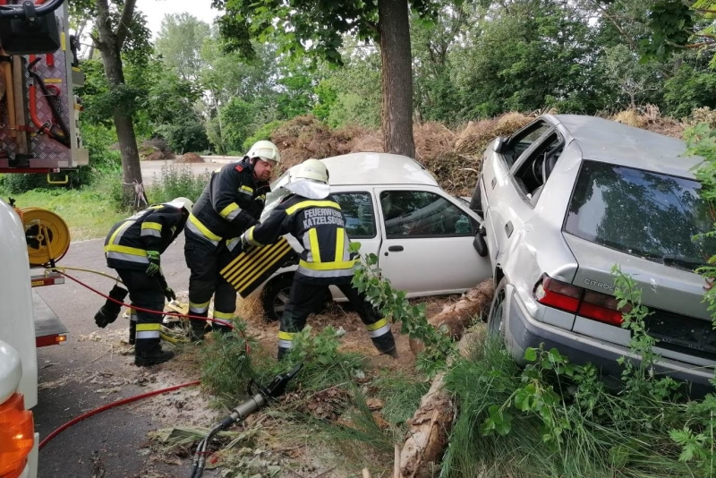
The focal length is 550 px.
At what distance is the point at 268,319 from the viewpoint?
552cm

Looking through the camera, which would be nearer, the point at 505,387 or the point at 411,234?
the point at 505,387

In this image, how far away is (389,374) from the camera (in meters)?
3.95

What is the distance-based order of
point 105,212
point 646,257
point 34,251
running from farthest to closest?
point 105,212 → point 34,251 → point 646,257

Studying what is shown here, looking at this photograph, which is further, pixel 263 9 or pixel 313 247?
pixel 263 9

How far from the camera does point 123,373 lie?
456 centimetres

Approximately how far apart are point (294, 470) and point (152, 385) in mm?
1738

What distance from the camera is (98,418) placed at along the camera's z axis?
382 centimetres

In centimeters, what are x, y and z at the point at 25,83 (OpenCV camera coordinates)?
(-216, -101, 359)

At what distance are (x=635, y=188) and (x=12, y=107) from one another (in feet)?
13.0

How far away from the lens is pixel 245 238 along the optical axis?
4648 millimetres

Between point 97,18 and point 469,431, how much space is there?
13.1 metres

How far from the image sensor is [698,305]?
2.82m

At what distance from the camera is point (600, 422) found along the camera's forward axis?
2830mm

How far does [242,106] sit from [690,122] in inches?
1669

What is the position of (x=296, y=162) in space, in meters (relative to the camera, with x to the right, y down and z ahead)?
(-1.12, -1.40, 10.15)

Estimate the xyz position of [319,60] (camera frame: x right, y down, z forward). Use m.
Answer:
(-0.60, -2.75, 8.55)

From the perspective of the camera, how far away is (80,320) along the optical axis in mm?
5984

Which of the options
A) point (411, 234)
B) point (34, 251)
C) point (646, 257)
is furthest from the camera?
point (411, 234)

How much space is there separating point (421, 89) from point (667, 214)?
71.7 ft

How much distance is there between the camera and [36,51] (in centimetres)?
241

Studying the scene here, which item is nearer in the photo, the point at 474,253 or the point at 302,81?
the point at 474,253

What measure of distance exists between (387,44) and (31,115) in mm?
4808
